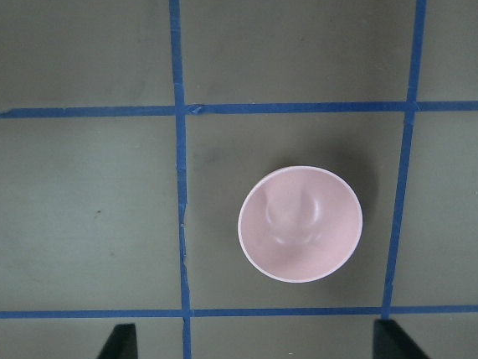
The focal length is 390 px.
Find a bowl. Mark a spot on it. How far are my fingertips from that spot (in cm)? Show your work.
Where the fingertips would meet: pixel (252, 331), depth ~ 16.0 cm
Bowl: pixel (300, 219), depth ~ 42.3 cm
Ahead = object depth - fingertip depth = 42.3 - 16.0 = 26.3 cm
Right of the fingertips ~ 7.3 cm
Down from the fingertips ~ -2.7 cm
Straight-line distance = sqrt(ahead**2 + right**2 + down**2) = sqrt(26.3**2 + 7.3**2 + (-2.7)**2) = 27.4 cm
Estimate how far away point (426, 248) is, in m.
0.437
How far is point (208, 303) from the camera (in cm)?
45.7
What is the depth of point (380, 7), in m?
0.369
